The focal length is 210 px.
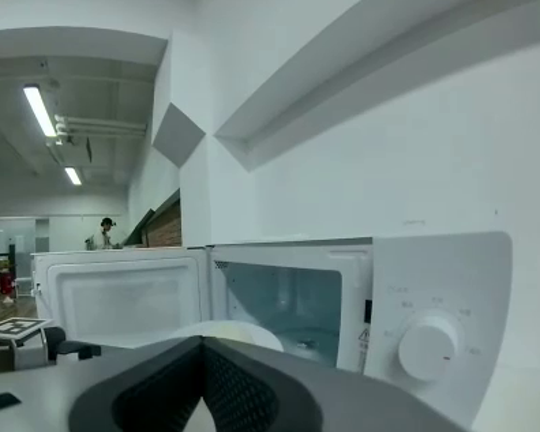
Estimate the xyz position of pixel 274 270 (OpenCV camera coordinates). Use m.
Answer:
(0.016, 0.145, 0.552)

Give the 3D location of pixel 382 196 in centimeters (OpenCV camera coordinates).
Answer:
(27.8, -4.9, 51.1)

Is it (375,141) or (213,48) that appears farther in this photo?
(213,48)

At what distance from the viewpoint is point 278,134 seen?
784 mm

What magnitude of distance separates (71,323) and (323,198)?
0.70 metres

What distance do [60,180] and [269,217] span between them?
6.22 meters

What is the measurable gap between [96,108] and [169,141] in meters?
2.89

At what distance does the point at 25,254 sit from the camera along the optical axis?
289.6 centimetres

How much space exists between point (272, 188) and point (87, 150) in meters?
4.07

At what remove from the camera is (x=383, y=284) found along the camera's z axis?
0.15 meters

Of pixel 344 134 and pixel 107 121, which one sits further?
pixel 107 121

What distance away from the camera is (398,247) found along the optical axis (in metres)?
0.15

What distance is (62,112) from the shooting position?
2038mm

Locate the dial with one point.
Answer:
(430, 346)

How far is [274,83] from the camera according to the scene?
1.980 feet

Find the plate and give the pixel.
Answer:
(231, 335)

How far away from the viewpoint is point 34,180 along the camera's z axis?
10.554 feet

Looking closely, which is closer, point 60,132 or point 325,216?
point 325,216

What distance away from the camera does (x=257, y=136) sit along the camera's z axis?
878 mm
